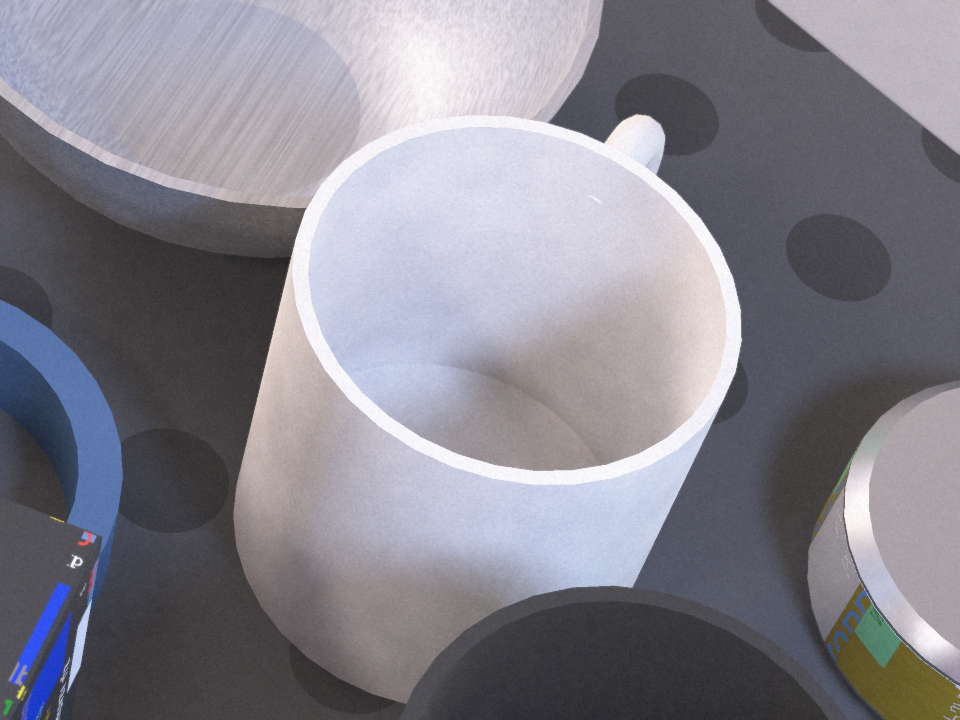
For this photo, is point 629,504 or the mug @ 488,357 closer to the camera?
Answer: point 629,504
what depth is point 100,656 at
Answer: about 54.9 centimeters
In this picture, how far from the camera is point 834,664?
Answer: about 58.5 centimeters
